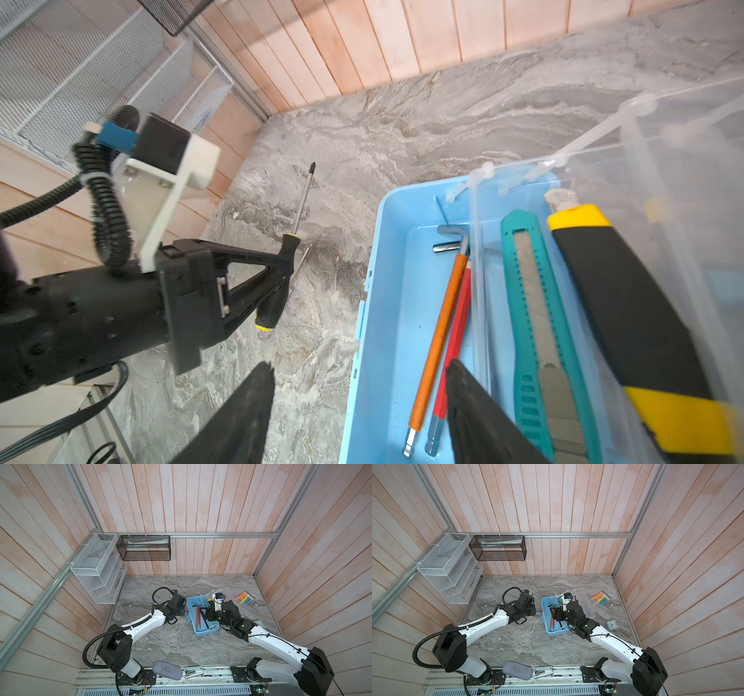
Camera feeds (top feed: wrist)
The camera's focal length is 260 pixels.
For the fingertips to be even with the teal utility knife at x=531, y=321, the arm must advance 6 cm.
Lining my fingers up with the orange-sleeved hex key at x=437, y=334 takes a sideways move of 8 cm right.
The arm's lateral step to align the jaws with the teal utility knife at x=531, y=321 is 11 cm right.
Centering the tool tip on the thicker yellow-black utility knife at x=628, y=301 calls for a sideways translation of 15 cm right.
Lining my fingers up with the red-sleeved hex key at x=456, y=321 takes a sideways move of 10 cm right.
